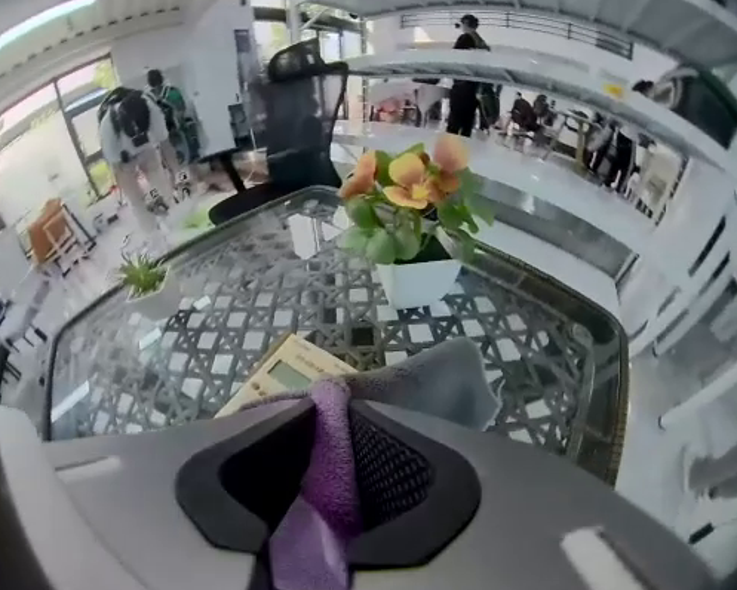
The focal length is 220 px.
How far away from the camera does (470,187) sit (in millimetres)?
170

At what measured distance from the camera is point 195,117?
7.237ft

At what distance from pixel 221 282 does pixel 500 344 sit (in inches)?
13.90

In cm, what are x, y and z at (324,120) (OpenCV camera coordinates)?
(-17.1, -76.1, 81.1)

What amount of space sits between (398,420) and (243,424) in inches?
2.32

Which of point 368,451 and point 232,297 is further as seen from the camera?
point 232,297

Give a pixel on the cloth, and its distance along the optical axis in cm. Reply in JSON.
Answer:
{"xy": [322, 492], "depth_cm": 7.5}

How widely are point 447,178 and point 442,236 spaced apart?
0.064m

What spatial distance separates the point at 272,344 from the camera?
212mm

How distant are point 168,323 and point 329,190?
1.315 feet

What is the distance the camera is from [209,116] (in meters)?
2.381

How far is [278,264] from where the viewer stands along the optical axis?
0.296m

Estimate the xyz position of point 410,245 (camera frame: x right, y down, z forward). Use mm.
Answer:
(28, -33, 146)

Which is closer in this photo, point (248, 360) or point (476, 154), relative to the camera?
point (248, 360)

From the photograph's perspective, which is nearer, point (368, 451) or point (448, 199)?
point (368, 451)

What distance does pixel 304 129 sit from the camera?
0.860 meters

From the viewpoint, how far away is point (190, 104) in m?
2.052

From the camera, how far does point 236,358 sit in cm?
19.9
